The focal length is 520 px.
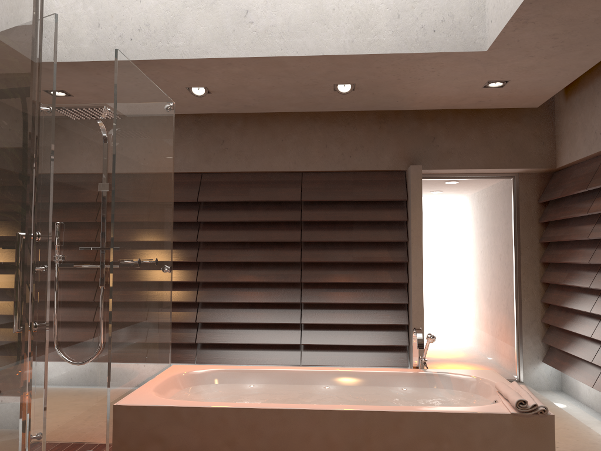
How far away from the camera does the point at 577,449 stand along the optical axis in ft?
10.6

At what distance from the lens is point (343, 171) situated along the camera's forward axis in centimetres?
495

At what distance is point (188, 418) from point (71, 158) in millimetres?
1959

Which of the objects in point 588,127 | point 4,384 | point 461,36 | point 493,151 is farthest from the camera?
point 493,151

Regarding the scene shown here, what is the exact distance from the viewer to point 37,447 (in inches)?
81.5

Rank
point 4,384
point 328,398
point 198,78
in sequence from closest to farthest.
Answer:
1. point 4,384
2. point 328,398
3. point 198,78

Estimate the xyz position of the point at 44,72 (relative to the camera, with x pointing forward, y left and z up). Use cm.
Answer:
(217, 107, 64)

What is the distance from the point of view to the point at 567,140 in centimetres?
454

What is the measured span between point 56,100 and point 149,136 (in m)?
1.94

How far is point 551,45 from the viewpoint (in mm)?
3227

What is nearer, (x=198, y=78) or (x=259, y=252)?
(x=198, y=78)

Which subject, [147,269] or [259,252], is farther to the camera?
[259,252]

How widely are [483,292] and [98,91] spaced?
3.89 metres

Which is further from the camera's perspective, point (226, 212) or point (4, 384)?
point (226, 212)

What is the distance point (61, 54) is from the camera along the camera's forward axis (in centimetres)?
351

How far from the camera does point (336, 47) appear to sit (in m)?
3.39

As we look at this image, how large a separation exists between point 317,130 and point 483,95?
1.51 metres

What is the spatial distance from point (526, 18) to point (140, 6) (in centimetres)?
243

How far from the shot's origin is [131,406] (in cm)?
243

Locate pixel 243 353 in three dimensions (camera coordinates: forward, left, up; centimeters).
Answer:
(485, 53, -119)

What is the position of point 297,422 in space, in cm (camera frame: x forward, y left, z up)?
(237, 1, -90)

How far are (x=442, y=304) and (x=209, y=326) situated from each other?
225 cm

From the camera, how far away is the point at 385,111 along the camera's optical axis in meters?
4.92
